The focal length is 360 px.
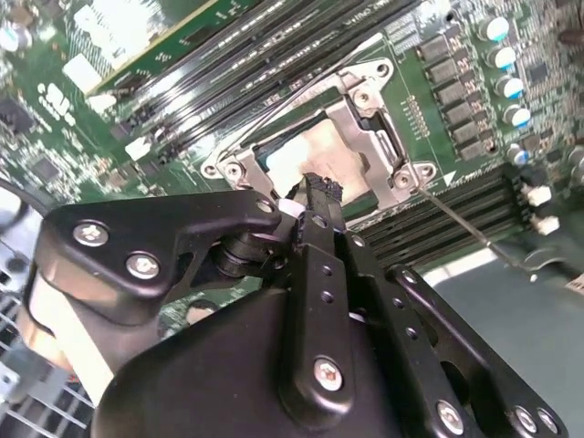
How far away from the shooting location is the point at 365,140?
15.8 cm

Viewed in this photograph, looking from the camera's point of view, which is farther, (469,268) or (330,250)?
(469,268)

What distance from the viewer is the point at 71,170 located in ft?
0.610

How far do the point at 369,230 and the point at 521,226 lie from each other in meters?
0.082

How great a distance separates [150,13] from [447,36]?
0.124m

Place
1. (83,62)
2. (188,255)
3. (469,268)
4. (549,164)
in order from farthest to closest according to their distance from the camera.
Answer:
(469,268)
(549,164)
(83,62)
(188,255)

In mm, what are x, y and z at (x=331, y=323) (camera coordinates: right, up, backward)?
(9, -22, -74)

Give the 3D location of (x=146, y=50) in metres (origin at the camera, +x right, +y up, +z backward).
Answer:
(-0.050, 0.057, -0.124)

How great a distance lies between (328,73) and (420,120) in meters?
0.049

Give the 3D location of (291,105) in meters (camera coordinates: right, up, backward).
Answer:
(0.001, 0.051, -0.165)

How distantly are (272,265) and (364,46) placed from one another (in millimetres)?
102

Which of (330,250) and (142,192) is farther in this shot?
(142,192)

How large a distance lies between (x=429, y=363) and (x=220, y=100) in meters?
0.136

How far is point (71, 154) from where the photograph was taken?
0.181 m

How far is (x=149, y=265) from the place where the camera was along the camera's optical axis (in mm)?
70

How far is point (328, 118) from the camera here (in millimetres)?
160

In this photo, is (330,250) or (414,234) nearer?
(330,250)

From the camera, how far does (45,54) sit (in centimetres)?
15.6

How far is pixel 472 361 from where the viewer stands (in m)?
0.094

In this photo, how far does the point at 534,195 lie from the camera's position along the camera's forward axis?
6.71 inches

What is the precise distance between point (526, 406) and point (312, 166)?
12.2cm

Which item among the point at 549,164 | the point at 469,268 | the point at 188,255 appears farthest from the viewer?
the point at 469,268

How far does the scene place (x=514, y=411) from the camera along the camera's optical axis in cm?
7.9
